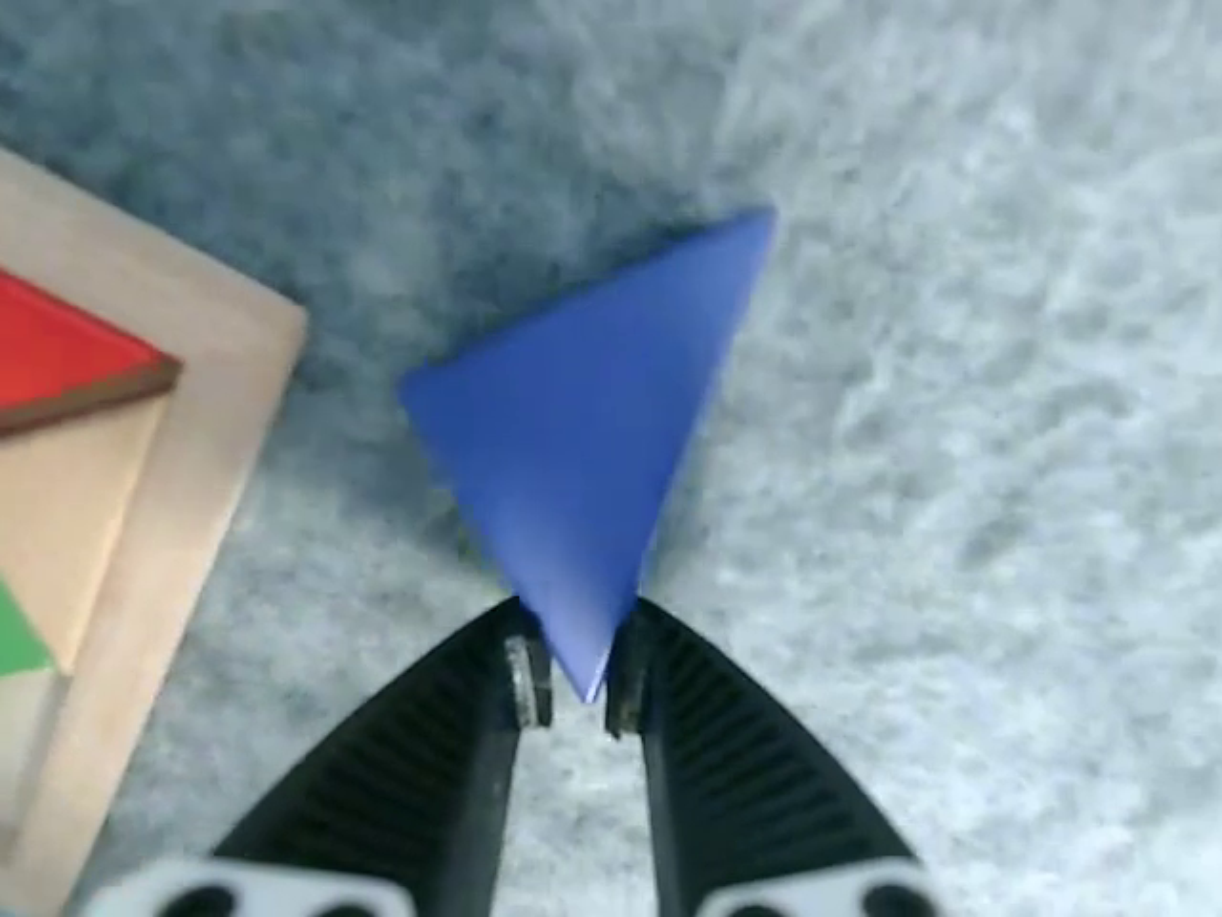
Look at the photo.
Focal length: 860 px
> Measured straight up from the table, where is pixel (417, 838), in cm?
4.5
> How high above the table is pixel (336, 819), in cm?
4.4
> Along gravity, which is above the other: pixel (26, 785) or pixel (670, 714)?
pixel (670, 714)
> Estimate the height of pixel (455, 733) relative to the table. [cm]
3.0
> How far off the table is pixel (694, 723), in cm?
2.6
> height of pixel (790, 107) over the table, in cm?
0.0
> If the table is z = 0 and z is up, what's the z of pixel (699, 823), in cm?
4.0
